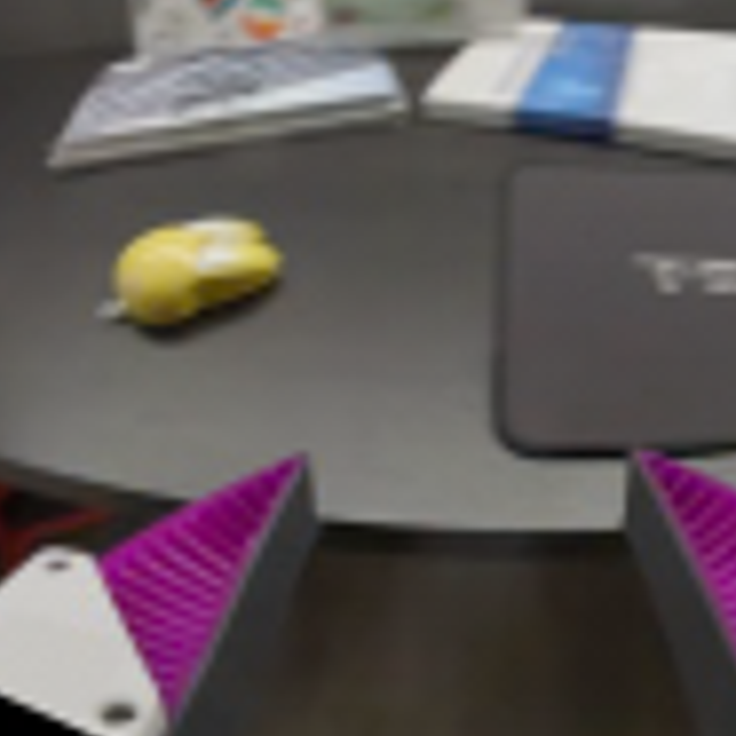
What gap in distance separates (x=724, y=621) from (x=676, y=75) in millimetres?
568

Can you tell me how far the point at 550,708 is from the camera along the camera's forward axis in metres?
1.01

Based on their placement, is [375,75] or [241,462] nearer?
[241,462]

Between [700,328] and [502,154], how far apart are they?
0.22 metres

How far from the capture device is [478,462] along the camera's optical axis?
29.6 centimetres

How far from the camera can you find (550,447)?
293 mm

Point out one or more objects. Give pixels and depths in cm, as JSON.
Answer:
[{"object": "blue-and-white booklet", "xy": [613, 83], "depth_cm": 52.0}, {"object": "dark table", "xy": [360, 360], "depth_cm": 34.7}, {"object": "yellow mouse", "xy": [193, 273], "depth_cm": 36.1}, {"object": "flat booklet", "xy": [225, 91], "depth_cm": 59.0}]

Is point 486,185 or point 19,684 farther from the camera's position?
point 486,185

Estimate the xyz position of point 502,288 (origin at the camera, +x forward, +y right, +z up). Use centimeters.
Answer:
(37.3, 7.3, 4.2)

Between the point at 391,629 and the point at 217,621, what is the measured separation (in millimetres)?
1139

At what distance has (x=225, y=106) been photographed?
56.0 cm

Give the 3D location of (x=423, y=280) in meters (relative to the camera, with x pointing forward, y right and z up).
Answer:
(0.390, 0.031, 0.049)

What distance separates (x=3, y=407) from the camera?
0.33 m

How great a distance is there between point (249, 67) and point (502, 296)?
0.41 m

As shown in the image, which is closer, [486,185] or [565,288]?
[565,288]

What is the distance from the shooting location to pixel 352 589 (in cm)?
122.3

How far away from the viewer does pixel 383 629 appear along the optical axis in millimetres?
1161

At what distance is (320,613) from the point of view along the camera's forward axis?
1.19 m
